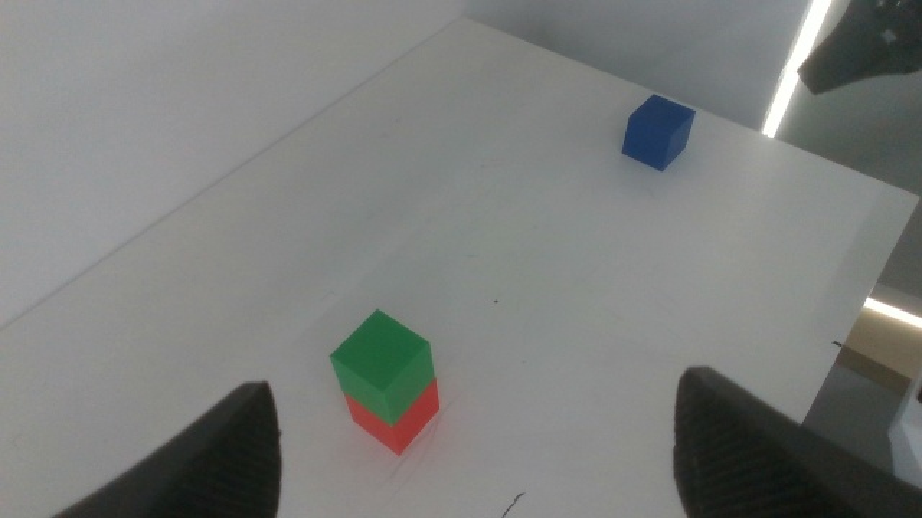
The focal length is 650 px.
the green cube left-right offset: Left: 5.6 cm.
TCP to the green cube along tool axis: 28.3 cm.
